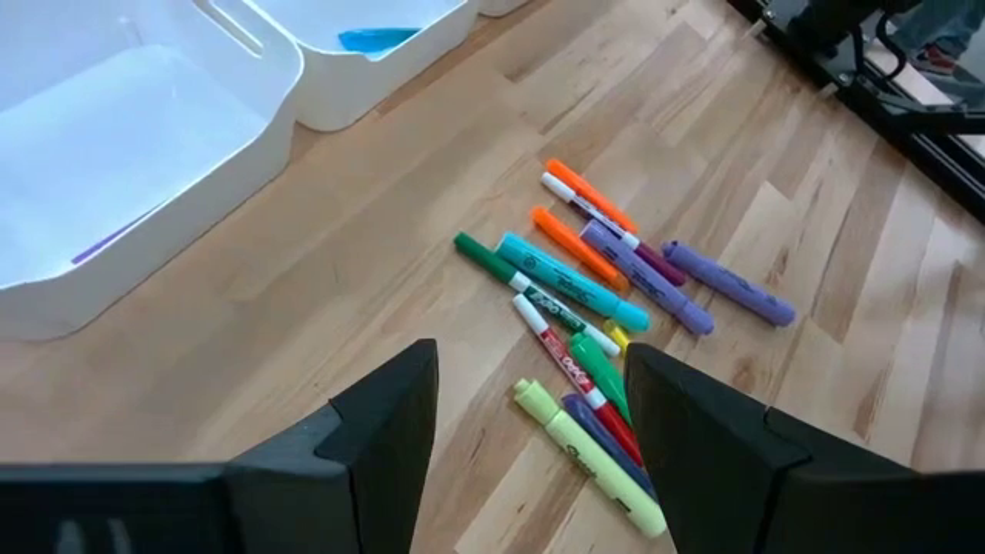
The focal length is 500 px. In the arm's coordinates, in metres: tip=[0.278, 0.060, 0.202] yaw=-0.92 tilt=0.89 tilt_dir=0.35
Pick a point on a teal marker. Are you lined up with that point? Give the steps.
Teal marker: pixel (514, 248)
Where the gripper would land if lowered vertically: (389, 476)
Gap right in the image ≈ 0.065 m
Gap up in the image ≈ 0.147 m
Image right, in the arm's axes = (cos(yaw), sin(yaw)) = (cos(-0.92), sin(-0.92)) = (0.606, -0.796)
Image up, in the arm's axes = (-sin(yaw), cos(yaw)) = (0.796, 0.606)
Move = gap right × image right + gap up × image up = 0.065 × (0.606, -0.796) + 0.147 × (0.796, 0.606) = (0.156, 0.037) m
Goal = tip + move = (0.278, 0.060) + (0.156, 0.037) = (0.434, 0.097) m
Distance to move = √(0.156² + 0.037²) = 0.160 m
Lined up (within 0.02 m)? 0.160 ≥ 0.02, so no
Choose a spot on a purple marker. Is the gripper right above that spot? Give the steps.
Purple marker: pixel (774, 308)
Where the gripper would land if lowered vertically: (389, 476)
Gap right in the image ≈ 0.286 m
Gap up in the image ≈ 0.134 m
Image right, in the arm's axes = (cos(yaw), sin(yaw)) = (cos(-0.92), sin(-0.92)) = (0.606, -0.796)
Image up, in the arm's axes = (-sin(yaw), cos(yaw)) = (0.796, 0.606)
Move = gap right × image right + gap up × image up = 0.286 × (0.606, -0.796) + 0.134 × (0.796, 0.606) = (0.280, -0.146) m
Goal = tip + move = (0.278, 0.060) + (0.280, -0.146) = (0.558, -0.086) m
Distance to move = √(0.280² + (-0.146)²) = 0.316 m
Lined up (within 0.02 m)? 0.316 ≥ 0.02, so no
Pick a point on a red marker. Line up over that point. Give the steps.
Red marker: pixel (607, 414)
Where the gripper would land if lowered vertically: (389, 476)
Gap right in the image ≈ 0.133 m
Gap up in the image ≈ 0.042 m
Image right, in the arm's axes = (cos(yaw), sin(yaw)) = (cos(-0.92), sin(-0.92)) = (0.606, -0.796)
Image up, in the arm's axes = (-sin(yaw), cos(yaw)) = (0.796, 0.606)
Move = gap right × image right + gap up × image up = 0.133 × (0.606, -0.796) + 0.042 × (0.796, 0.606) = (0.114, -0.080) m
Goal = tip + move = (0.278, 0.060) + (0.114, -0.080) = (0.392, -0.020) m
Distance to move = √(0.114² + (-0.080)²) = 0.139 m
Lined up already (within 0.02 m)? 0.139 ≥ 0.02, so no
